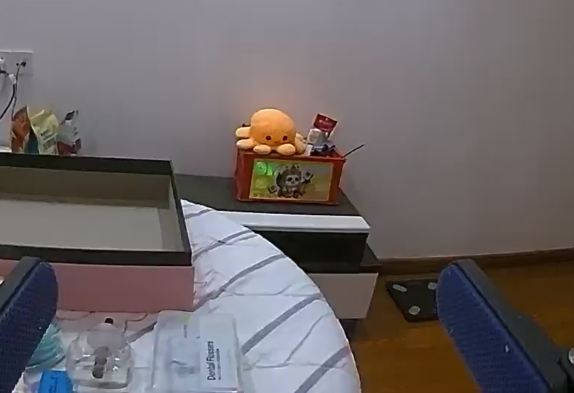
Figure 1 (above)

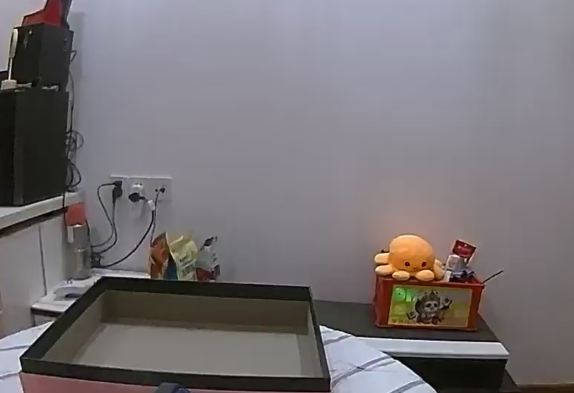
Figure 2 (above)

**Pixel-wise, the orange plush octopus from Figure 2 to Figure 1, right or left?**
left

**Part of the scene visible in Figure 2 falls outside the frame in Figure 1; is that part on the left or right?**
left

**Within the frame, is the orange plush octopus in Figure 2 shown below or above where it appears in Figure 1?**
below

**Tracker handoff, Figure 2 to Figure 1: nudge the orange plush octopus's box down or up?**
up

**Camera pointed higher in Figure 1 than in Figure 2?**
no

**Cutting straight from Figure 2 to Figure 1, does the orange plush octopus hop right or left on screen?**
left

